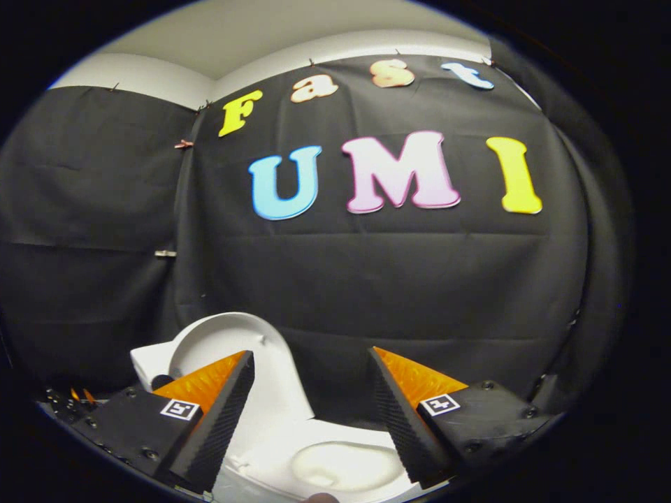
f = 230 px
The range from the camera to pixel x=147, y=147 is 0.833 m.
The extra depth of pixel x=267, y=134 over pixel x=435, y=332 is 0.327 m.
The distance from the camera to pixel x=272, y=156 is 0.933 m.
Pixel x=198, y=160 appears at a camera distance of 1.130 m.
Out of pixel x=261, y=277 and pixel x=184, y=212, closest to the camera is pixel x=261, y=277.
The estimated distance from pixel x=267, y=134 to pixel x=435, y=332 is 1.192 m.
